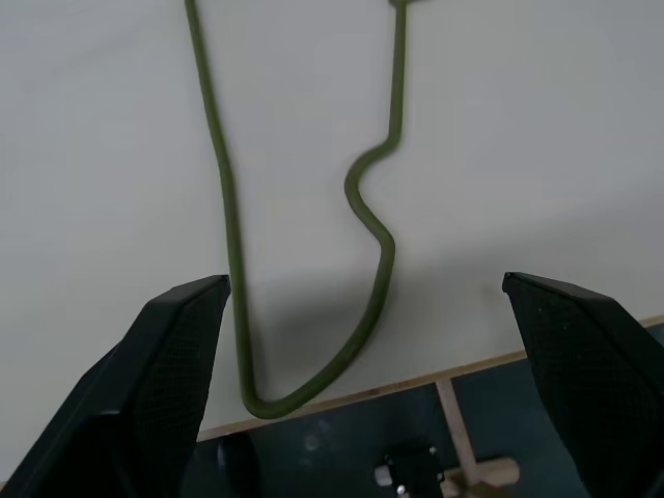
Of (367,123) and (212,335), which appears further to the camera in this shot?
(367,123)

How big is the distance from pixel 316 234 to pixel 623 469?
9.0 cm

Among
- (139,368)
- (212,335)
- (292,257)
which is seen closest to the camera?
(139,368)

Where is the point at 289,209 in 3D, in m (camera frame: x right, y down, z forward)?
(-0.012, -0.014, 0.130)

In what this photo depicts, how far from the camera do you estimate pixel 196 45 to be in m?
0.151

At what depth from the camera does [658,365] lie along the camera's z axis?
0.192 feet

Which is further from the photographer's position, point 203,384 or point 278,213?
point 278,213

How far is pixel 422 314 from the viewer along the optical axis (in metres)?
0.116

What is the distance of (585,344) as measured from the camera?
0.070 m

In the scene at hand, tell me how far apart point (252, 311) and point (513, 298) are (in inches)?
2.76

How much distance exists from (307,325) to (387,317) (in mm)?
23

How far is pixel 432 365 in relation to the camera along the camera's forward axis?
0.113 m

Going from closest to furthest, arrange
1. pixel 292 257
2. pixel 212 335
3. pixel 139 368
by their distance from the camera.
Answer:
1. pixel 139 368
2. pixel 212 335
3. pixel 292 257

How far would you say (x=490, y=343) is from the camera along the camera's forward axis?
4.50 inches

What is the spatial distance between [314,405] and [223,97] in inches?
4.26

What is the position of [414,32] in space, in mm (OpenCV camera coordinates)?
(33, -82, 150)

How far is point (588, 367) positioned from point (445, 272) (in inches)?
2.09

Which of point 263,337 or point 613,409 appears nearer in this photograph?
point 613,409

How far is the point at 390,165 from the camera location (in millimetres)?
131

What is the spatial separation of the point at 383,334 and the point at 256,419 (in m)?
0.044

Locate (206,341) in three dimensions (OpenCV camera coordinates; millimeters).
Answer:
(-25, 19, 85)

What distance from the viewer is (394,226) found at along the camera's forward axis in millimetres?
124

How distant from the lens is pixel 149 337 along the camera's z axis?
0.065 metres
